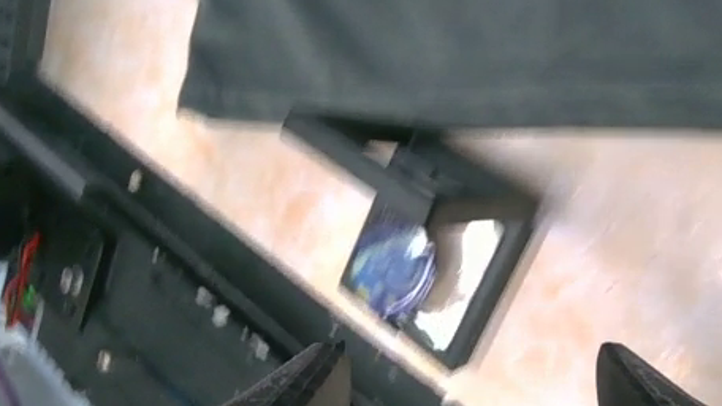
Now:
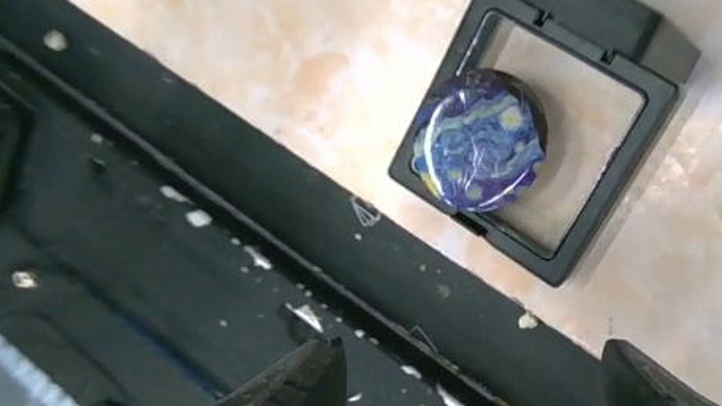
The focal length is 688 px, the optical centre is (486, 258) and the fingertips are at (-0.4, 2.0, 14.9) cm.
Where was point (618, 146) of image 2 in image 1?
[487, 267]
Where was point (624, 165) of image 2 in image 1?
[493, 281]
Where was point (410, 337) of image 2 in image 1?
out of view
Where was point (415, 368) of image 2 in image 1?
out of view
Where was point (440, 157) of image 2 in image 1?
[369, 273]
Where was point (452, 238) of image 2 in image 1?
[386, 334]
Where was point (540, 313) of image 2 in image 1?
[451, 393]
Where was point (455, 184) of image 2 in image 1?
[378, 294]
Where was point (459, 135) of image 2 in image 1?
[380, 256]
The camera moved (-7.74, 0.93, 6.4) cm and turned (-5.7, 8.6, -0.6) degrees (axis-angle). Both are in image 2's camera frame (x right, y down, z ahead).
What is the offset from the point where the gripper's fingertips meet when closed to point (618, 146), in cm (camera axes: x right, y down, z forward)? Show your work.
Same point in image 1: (487, 267)
Lens distortion: small
Corrected for the turn = (487, 267) rotated by (5.7, -8.6, 0.6) degrees = (383, 197)
Shift in x = 383 − 618 = -235 px
Pixels from centre = 383 − 486 = -103 px
Depth = (focal length × move right − pixels from centre × move ahead) ÷ shift = (688 × (-7.74) − (-103) × 6.4) ÷ (-235) = (-5325.12 − (-659.2)) ÷ (-235) = -4665.92 ÷ (-235) = 19.9 cm
Right of the camera = (x − centre x) × depth ÷ focal length = (618 − 486) × 19.9 ÷ 688 = 3.8 cm
Down from the camera = (y − centre y) × depth ÷ focal length = (146 − 258) × 19.9 ÷ 688 = -3.2 cm
From the fingertips = (right, down, depth) − fingertips = (3.8, -3.2, 19.9) − (-0.4, 2.0, 14.9) = (4.2, -5.2, 5.0) cm
Between the fingers? no
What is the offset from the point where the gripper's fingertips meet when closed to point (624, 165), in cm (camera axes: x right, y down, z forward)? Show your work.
Same point in image 1: (493, 281)
Lens distortion: small
Corrected for the turn = (493, 281) rotated by (5.7, -8.6, 0.6) degrees = (389, 212)
Shift in x = 389 − 624 = -235 px
Pixels from centre = 389 − 486 = -97 px
Depth = (focal length × move right − pixels from centre × move ahead) ÷ shift = (688 × (-7.74) − (-97) × 6.4) ÷ (-235) = (-5325.12 − (-620.8)) ÷ (-235) = -4704.32 ÷ (-235) = 20.0 cm
Right of the camera = (x − centre x) × depth ÷ focal length = (624 − 486) × 20.0 ÷ 688 = 4.0 cm
Down from the camera = (y − centre y) × depth ÷ focal length = (165 − 258) × 20.0 ÷ 688 = -2.7 cm
From the fingertips = (right, down, depth) − fingertips = (4.0, -2.7, 20.0) − (-0.4, 2.0, 14.9) = (4.4, -4.7, 5.1) cm
Between the fingers? no
